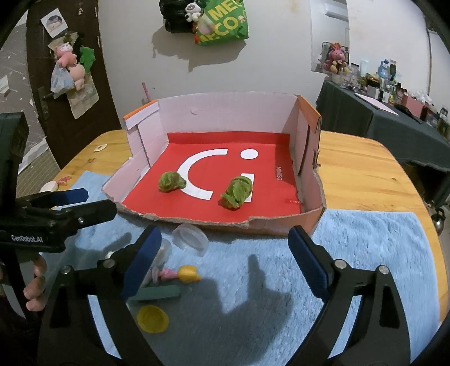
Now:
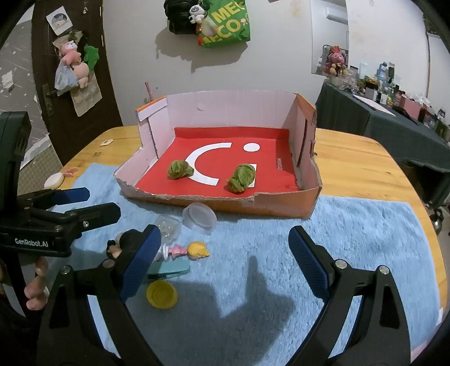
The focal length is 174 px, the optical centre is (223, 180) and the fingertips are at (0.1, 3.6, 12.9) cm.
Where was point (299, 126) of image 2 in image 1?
[300, 131]
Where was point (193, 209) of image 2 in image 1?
[182, 231]
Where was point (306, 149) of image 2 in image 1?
[309, 159]
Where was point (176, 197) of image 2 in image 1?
[164, 219]
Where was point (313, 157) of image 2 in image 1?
[316, 169]
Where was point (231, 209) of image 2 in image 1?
[224, 229]
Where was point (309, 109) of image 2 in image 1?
[312, 114]
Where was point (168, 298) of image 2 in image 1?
[159, 323]
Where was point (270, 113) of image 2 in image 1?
[269, 117]
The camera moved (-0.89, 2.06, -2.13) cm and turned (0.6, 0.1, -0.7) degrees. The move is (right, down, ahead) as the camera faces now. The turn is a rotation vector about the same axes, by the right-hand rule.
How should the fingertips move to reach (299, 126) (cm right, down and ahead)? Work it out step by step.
Match in image 1: (300, 131)
Lens distortion: too large to triangulate
Estimated depth ≈ 27.6 cm
Right of the camera ≈ 13.3 cm
Down from the camera ≈ -9.4 cm
Offset = (right, down, depth) - fingertips = (13.3, -9.4, 27.6) - (0.1, 3.6, 12.9) = (13.2, -13.0, 14.7) cm
Between the fingers? no
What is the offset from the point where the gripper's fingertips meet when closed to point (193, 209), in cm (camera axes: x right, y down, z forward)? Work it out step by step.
Match in image 1: (182, 231)
Lens distortion: too large to triangulate
Estimated depth ≈ 19.2 cm
Right of the camera = (x - centre x) · depth / focal length = (193 - 223) · 19.2 / 174 = -3.3 cm
Down from the camera = (y - centre y) · depth / focal length = (209 - 180) · 19.2 / 174 = 3.2 cm
Offset = (right, down, depth) - fingertips = (-3.3, 3.2, 19.2) - (0.1, 3.6, 12.9) = (-3.4, -0.4, 6.3) cm
Between the fingers? no
